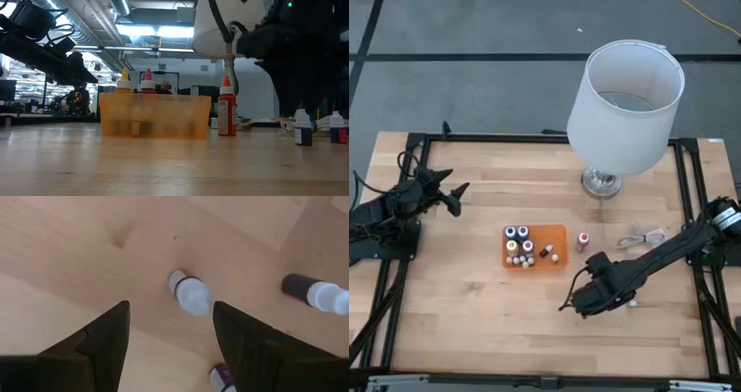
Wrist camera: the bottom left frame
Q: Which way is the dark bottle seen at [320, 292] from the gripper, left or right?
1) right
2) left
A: 1
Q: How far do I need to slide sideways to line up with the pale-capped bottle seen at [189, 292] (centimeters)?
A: right: 0.7cm
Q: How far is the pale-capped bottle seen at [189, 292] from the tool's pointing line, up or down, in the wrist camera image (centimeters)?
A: up: 0.7cm
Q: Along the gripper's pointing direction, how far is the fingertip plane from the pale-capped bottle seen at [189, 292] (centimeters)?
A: 0.8cm
